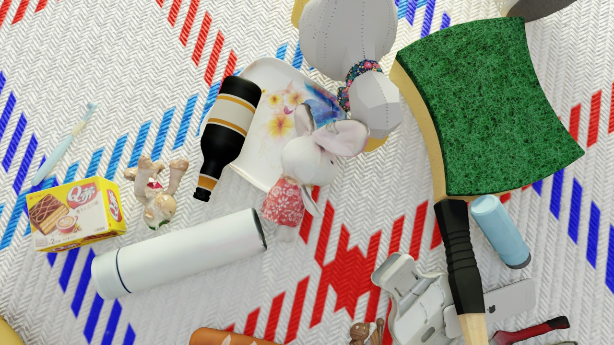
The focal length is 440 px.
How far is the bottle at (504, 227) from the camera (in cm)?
60.1
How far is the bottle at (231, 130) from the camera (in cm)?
63.1
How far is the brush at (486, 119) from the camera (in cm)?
64.7
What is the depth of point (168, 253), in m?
0.58
